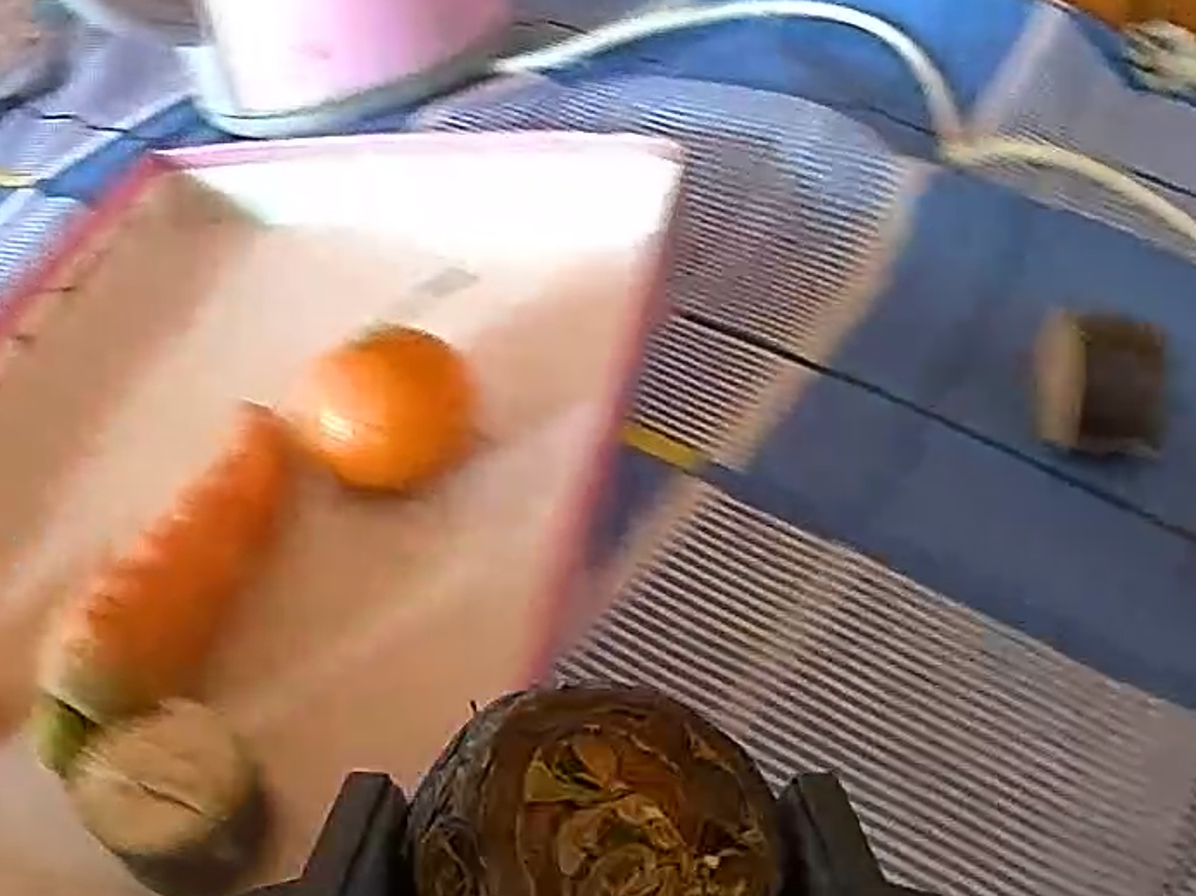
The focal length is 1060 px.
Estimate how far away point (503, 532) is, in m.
0.230
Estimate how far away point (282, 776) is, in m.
0.193
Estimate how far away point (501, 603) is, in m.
0.218
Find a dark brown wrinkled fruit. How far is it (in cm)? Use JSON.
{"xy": [596, 879], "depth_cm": 9.8}
